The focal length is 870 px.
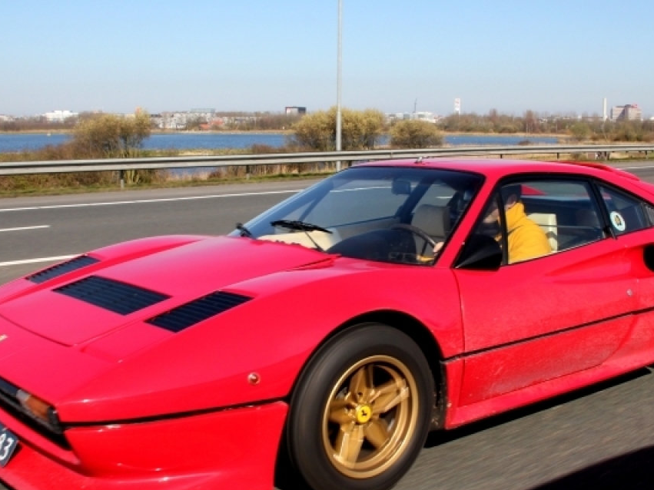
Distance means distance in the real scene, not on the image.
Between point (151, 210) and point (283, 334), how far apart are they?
39.5 feet

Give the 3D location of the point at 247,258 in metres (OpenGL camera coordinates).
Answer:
(-0.36, -0.06, -3.98)

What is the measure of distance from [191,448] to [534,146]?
33.6m

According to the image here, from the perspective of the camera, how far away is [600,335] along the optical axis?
430cm

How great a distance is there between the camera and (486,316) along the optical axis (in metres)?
3.79

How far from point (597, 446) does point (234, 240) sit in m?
2.02

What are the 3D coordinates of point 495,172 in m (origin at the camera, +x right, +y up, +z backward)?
(0.86, 0.37, -4.40)

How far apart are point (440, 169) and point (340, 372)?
172 centimetres

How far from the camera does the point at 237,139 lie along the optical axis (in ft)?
219

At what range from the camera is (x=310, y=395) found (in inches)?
124

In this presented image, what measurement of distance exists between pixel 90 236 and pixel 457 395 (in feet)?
27.8

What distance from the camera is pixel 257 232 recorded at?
4643 millimetres

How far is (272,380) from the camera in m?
3.07

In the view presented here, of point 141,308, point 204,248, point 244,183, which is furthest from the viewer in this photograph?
point 244,183

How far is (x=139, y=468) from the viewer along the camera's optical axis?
2.87 m

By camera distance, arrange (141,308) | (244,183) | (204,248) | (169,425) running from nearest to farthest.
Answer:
(169,425) → (141,308) → (204,248) → (244,183)

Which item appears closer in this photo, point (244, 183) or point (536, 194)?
point (536, 194)

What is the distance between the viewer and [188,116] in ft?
223

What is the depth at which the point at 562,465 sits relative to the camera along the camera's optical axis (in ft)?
12.3

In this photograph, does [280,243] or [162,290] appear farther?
[280,243]

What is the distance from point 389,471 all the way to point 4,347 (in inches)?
61.1

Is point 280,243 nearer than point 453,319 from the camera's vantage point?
No

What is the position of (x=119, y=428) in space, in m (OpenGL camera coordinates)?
(-0.66, -0.59, -2.82)
